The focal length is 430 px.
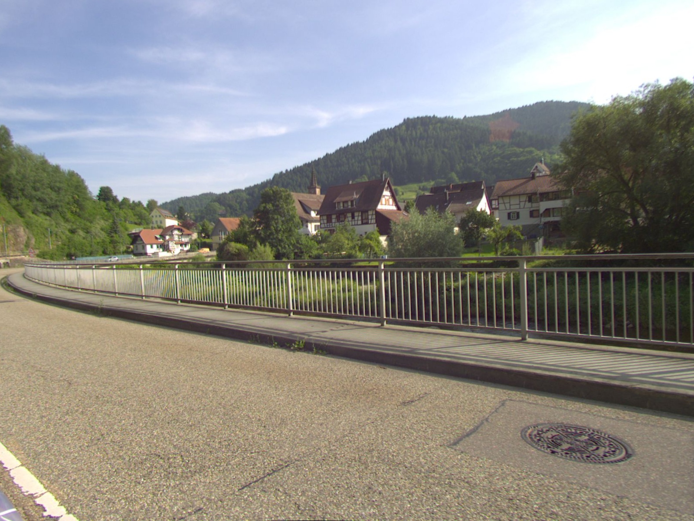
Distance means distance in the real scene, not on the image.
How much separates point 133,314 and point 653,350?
34.9 feet

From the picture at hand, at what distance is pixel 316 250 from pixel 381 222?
1599 centimetres

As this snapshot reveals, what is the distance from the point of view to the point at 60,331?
9.22 metres

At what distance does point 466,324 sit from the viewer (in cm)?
696

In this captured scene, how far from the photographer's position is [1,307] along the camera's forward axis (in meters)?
15.1

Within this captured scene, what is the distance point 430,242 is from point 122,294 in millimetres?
27064

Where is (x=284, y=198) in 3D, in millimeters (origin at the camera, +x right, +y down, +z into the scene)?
(-9703, -9314, 65975)

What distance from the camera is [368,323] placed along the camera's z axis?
26.6 feet

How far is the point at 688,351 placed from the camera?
18.0 feet

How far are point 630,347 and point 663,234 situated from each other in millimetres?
36741

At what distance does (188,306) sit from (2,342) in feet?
14.5

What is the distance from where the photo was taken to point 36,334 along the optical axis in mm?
8846

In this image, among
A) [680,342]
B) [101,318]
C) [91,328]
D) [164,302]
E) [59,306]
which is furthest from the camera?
[59,306]

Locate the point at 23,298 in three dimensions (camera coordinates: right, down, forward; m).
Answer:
(-14.73, 1.70, 18.66)

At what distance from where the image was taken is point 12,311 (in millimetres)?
13638

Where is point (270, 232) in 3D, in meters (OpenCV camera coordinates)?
(-11.38, -3.99, 63.57)

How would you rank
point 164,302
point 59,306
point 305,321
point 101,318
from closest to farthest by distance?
point 305,321 → point 101,318 → point 164,302 → point 59,306

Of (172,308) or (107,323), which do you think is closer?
(107,323)

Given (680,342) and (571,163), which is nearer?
(680,342)

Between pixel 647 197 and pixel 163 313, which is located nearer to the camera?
pixel 163 313

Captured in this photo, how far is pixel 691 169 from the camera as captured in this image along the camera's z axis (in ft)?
101

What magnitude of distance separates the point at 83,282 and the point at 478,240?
59.3 m

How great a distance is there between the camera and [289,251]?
63.8 meters
